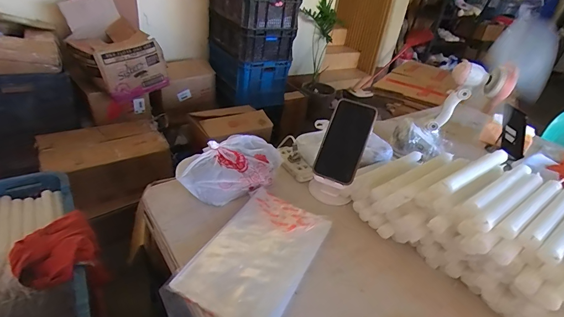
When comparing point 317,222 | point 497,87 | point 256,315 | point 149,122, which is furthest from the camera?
point 149,122

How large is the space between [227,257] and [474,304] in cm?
38.9

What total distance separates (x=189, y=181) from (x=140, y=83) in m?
1.185

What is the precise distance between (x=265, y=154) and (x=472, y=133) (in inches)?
30.06

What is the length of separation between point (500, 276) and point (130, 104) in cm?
164.2

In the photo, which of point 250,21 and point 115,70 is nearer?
point 115,70

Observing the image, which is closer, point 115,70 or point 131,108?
point 115,70

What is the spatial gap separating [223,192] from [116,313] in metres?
0.782

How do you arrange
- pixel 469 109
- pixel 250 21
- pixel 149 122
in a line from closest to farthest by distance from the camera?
pixel 469 109, pixel 149 122, pixel 250 21

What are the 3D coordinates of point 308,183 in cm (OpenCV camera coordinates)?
(5.9, 5.4, 71.2)

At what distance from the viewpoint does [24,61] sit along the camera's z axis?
1.315 metres

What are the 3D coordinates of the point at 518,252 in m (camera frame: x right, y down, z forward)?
(0.298, 0.119, 0.411)

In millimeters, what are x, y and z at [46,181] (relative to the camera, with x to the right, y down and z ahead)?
(-603, 59, 833)

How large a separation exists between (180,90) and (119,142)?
72.9 cm

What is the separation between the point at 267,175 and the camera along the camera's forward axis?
0.658 meters

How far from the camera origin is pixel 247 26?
1915 millimetres

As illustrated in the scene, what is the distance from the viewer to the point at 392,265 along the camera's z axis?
554 mm

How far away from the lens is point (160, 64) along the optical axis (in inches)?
63.05

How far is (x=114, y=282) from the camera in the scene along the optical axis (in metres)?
1.074

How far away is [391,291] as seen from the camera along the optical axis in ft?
1.646

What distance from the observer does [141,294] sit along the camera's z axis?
108.8 centimetres

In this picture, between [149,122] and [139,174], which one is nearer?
[139,174]

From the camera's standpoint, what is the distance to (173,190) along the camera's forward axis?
63.8cm
